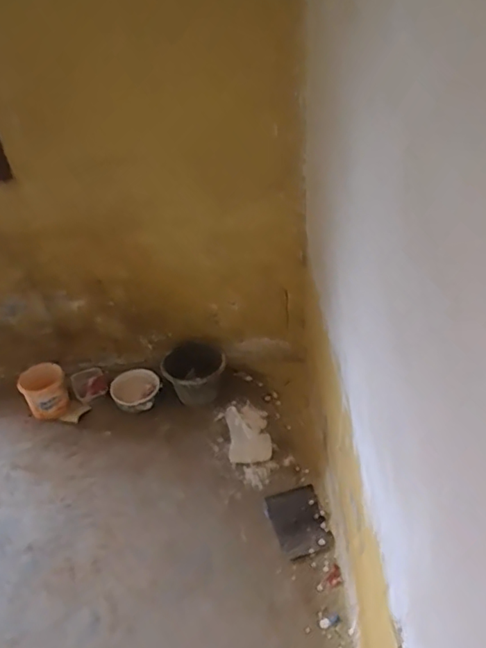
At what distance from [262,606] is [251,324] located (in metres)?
1.062

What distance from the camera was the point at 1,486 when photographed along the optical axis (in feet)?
6.331

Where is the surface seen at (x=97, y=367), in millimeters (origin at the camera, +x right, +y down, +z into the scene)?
(-613, 184, 2301)

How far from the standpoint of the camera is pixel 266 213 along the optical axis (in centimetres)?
209.7

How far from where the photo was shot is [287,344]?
2.224m

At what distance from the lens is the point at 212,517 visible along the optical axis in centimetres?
176.8

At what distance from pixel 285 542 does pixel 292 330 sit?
2.766 ft

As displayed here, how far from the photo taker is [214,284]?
2.184m

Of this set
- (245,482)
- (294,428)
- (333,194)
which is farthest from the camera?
(294,428)

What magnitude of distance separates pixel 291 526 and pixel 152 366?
99.3cm

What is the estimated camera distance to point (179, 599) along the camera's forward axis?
158.9 cm

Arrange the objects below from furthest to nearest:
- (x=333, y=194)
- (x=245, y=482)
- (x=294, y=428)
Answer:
(x=294, y=428) > (x=245, y=482) > (x=333, y=194)

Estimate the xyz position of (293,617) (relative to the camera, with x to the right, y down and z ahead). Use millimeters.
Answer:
(139, 805, 1497)

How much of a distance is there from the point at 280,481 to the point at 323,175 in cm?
102.5

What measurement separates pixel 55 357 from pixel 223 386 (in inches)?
31.36

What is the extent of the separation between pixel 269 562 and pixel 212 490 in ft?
1.054

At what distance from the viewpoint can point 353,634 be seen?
1.430 metres

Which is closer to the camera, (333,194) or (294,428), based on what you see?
(333,194)

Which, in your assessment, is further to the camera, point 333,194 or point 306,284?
point 306,284

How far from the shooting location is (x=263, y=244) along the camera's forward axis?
2147 mm

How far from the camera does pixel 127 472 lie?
6.354ft

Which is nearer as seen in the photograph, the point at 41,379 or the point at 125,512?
the point at 125,512

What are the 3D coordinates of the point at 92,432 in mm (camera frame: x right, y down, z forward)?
(-575, 414, 2090)
